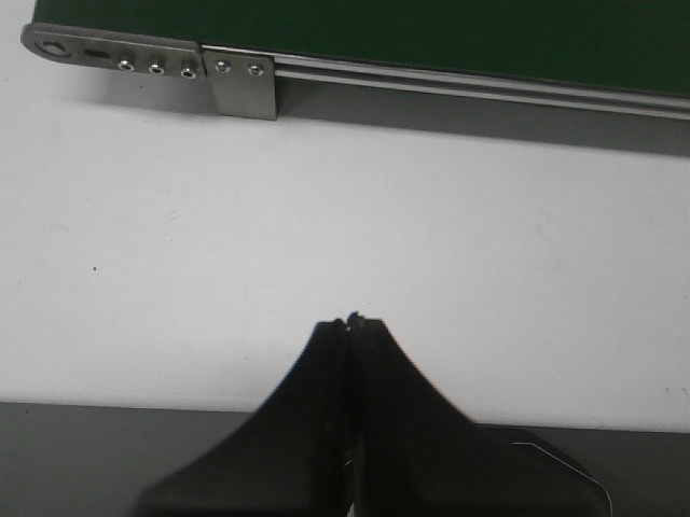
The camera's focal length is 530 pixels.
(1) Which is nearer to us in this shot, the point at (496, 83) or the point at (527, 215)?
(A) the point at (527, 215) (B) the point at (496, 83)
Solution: (B)
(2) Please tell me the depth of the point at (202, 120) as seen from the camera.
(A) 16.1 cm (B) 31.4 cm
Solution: (B)
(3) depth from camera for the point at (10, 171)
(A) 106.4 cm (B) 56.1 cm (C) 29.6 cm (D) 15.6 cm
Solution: (C)
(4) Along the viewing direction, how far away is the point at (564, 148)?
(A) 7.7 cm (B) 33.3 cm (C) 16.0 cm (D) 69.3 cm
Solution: (B)
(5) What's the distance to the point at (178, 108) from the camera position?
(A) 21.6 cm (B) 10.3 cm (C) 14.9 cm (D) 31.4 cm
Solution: (D)
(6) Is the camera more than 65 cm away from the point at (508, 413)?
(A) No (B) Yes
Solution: (A)
